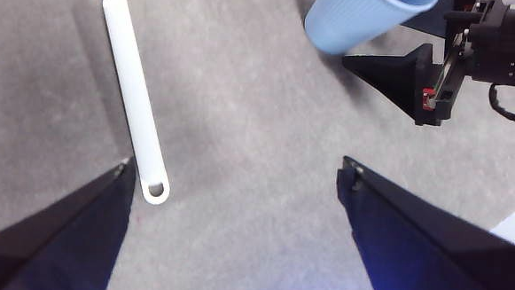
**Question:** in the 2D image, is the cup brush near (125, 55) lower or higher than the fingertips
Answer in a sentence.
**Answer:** The cup brush near (125, 55) is higher in the 2D image.

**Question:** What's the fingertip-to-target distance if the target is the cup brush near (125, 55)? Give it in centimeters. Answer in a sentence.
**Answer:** Distance from the claw tips to the cup brush near (125, 55) is estimated at 20.6 centimetres.

